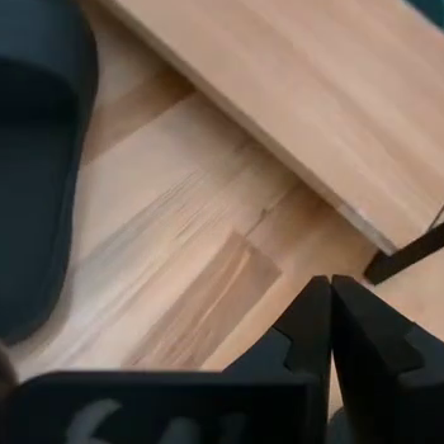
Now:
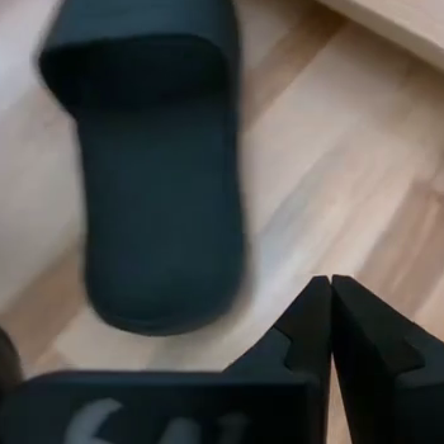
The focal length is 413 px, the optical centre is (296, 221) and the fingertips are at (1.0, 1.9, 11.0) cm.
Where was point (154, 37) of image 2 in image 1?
[3, 58]
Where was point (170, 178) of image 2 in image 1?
out of view
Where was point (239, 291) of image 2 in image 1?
[51, 315]
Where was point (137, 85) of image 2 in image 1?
out of view
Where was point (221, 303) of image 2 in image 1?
[26, 327]
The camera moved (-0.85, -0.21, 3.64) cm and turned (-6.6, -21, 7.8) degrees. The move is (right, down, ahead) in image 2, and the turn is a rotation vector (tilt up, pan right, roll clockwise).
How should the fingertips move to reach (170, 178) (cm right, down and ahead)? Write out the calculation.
Same point in image 1: out of view, so can't triangulate
Depth: about 21.3 cm
Right of the camera = (x - centre x) * depth / focal length = (170 - 296) * 21.3 / 413 = -6.5 cm
Down from the camera = (y - centre y) * depth / focal length = (178 - 221) * 21.3 / 413 = -2.2 cm
Offset = (right, down, depth) - fingertips = (-6.5, -2.2, 21.3) - (1.0, 1.9, 11.0) = (-7.5, -4.1, 10.3) cm
Would closing now pinch that exact spot? no
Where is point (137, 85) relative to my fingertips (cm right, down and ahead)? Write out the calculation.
Same point in image 1: out of view, so can't triangulate
Depth: about 20.9 cm
Right of the camera = (x - centre x) * depth / focal length = (137 - 296) * 20.9 / 413 = -8.0 cm
Down from the camera = (y - centre y) * depth / focal length = (85 - 221) * 20.9 / 413 = -6.9 cm
Offset = (right, down, depth) - fingertips = (-8.0, -6.9, 20.9) - (1.0, 1.9, 11.0) = (-9.0, -8.8, 9.9) cm
Would closing now pinch that exact spot? no
